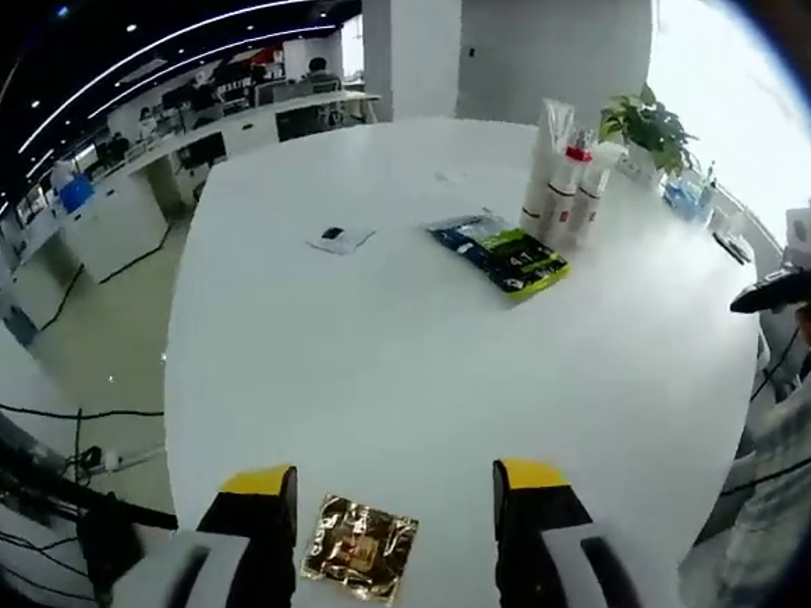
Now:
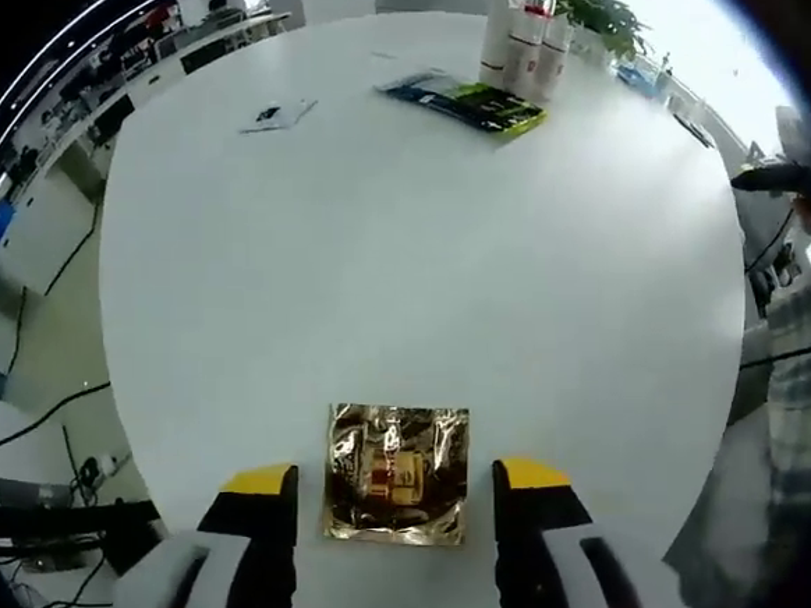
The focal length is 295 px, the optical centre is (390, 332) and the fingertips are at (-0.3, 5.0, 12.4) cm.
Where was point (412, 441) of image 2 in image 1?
[374, 531]
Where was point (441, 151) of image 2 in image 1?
[465, 304]
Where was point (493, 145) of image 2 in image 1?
[511, 303]
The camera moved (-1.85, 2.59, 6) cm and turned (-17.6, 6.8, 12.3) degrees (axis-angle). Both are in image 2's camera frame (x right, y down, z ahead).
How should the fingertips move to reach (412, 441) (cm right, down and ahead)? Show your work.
Same point in image 1: (374, 531)
Lens distortion: too large to triangulate
Depth by eye ≈ 12.4 cm
Right of the camera ≈ 1.0 cm
Down from the camera ≈ 4.8 cm
From the fingertips = (right, down, depth) - fingertips = (1.0, 4.8, 12.4) - (-0.3, 5.0, 12.4) = (1.3, -0.2, 0.0) cm
Would the fingertips close on that exact spot? yes
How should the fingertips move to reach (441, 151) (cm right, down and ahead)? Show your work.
Same point in image 1: (465, 304)
Lens distortion: too large to triangulate
Depth by eye ≈ 19.1 cm
Right of the camera ≈ 3.8 cm
Down from the camera ≈ -13.7 cm
From the fingertips = (right, down, depth) - fingertips = (3.8, -13.7, 19.1) - (-0.3, 5.0, 12.4) = (4.1, -18.7, 6.7) cm
Would the fingertips close on that exact spot? no
